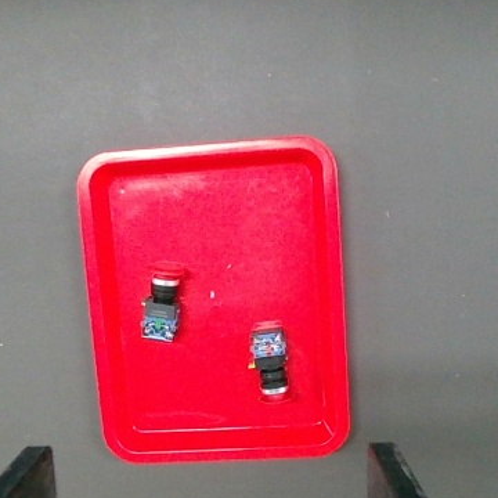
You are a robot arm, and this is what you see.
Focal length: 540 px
20 in of clearance, enough for the red tray? Reply YES or NO.

YES

